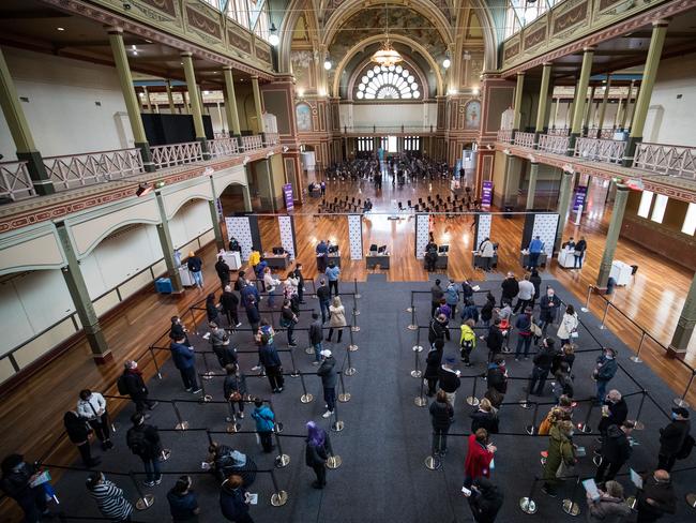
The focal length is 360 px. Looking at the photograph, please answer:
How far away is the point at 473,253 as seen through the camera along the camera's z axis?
47.5ft

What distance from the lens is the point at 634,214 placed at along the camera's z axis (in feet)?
54.7

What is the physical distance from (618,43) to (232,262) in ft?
54.3

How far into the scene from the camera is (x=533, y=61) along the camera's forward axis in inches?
675

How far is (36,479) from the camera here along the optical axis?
537 cm

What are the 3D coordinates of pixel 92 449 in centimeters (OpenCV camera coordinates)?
(-512, 376, 725)

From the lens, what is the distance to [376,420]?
7465mm

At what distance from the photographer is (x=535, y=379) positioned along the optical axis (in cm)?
763

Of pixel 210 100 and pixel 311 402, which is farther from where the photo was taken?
pixel 210 100

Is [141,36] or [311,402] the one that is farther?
[141,36]

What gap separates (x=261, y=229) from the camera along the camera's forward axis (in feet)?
68.2

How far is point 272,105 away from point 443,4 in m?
16.5

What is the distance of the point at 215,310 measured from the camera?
32.2 ft

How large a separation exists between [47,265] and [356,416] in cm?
746

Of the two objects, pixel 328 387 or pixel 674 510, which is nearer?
pixel 674 510

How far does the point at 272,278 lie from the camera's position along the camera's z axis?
1317cm

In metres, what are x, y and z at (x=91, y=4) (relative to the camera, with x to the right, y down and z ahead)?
(-6.15, -6.15, 8.68)

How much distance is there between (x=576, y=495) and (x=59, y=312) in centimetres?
1305

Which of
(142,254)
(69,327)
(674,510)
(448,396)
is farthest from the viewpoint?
(142,254)

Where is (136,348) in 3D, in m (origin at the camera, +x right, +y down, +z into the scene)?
(-6.02, 2.49, 10.31)

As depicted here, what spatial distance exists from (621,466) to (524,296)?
4.88 meters

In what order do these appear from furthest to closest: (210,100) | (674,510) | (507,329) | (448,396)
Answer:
(210,100) → (507,329) → (448,396) → (674,510)

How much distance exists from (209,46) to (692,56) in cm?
1766
